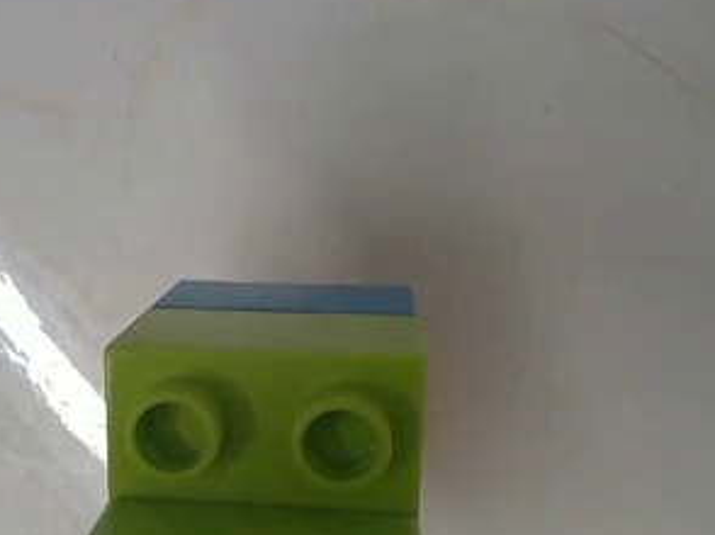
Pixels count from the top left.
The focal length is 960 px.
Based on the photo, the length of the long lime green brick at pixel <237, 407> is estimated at 3.0 cm.
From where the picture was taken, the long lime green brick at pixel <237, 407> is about 9.3 cm away.
